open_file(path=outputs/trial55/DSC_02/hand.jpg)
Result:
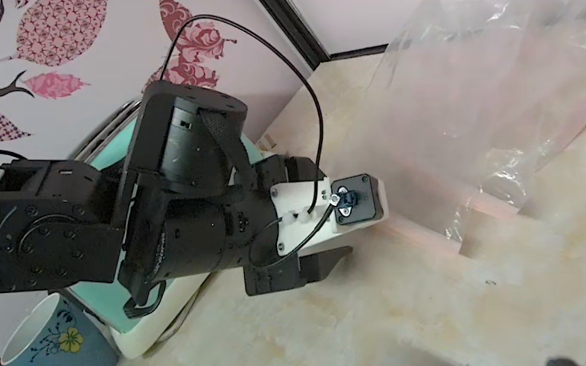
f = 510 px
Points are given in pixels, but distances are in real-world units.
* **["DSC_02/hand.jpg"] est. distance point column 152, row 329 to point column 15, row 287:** 10.9 inches.
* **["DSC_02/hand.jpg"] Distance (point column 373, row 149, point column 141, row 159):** 12.2 inches.
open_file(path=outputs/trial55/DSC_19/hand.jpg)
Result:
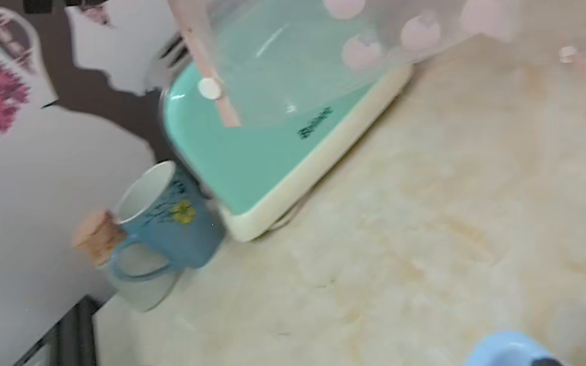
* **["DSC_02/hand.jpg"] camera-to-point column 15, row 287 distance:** 14.4 inches.
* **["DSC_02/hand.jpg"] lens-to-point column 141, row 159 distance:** 14.4 inches.
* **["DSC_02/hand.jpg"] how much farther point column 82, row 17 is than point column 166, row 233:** 15.3 inches.
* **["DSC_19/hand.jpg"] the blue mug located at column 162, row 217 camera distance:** 22.7 inches.
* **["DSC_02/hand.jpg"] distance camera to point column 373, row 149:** 23.7 inches.
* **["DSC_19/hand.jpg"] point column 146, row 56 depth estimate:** 27.3 inches.
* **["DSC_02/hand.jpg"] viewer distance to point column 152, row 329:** 24.6 inches.
